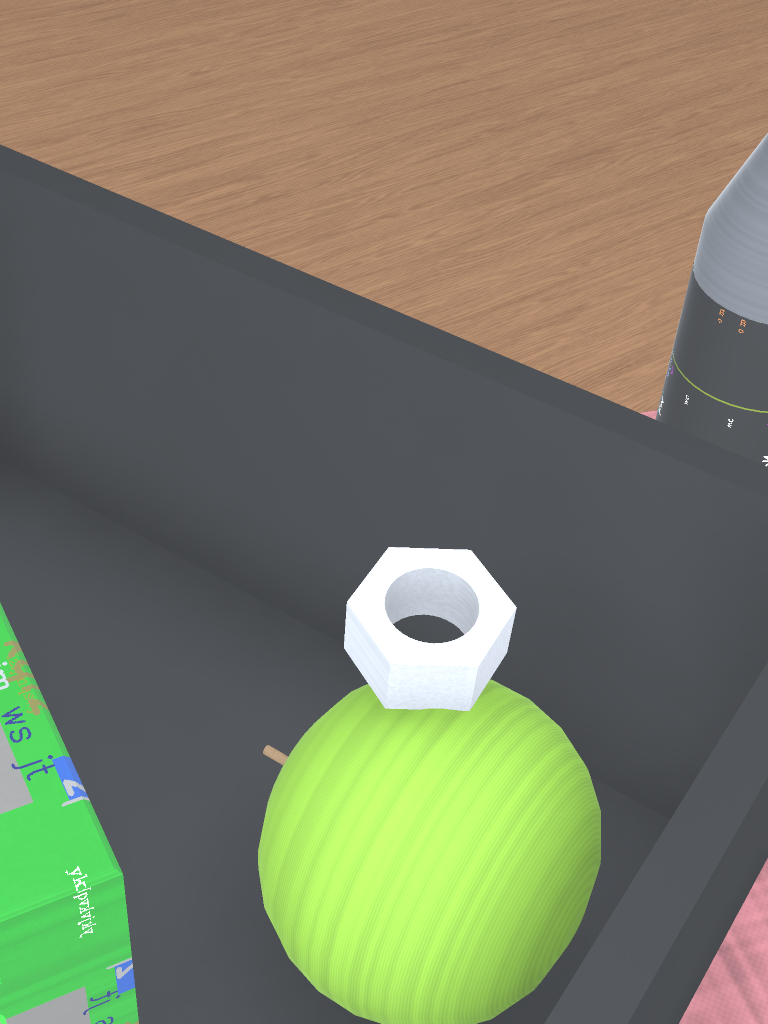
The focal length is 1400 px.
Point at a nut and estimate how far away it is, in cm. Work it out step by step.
Location: (438, 594)
Edges: (345, 626), (510, 631)
Apparent span = √((510 - 345)² + (631 - 626)²) = 165 px
Actual span ≈ 3.6 cm
Depth = focal length × actual span / apparent span = 1400 × 3.6 / 165 = 30.5 cm
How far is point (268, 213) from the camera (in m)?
1.944
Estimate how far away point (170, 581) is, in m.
0.443
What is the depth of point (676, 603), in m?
0.342
